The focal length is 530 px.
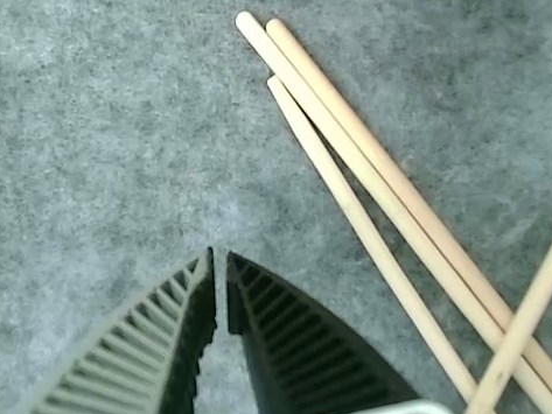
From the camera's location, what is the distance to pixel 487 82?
0.499 ft

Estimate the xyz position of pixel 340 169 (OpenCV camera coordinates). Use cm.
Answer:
(1.9, -1.1, 15.6)

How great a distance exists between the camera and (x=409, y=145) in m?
0.155

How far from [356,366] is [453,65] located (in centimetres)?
10.1

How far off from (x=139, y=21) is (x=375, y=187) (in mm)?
88

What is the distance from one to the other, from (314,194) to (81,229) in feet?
0.236

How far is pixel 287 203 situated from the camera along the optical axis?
158mm

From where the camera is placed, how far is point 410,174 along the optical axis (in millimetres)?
155

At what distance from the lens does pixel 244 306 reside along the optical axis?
0.112 m

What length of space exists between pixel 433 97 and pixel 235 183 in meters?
0.064

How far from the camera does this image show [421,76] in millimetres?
155

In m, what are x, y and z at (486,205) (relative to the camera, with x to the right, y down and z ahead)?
(0.061, 0.000, 0.153)

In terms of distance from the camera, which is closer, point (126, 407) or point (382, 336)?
point (126, 407)

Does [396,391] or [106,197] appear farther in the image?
[106,197]

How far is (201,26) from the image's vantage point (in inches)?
6.29

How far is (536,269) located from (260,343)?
0.094 meters

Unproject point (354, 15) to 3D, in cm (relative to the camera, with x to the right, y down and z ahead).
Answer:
(2.3, -5.7, 15.7)

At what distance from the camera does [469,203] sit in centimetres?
15.3

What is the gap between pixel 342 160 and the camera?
0.156 metres

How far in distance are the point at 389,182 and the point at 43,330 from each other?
0.372 feet
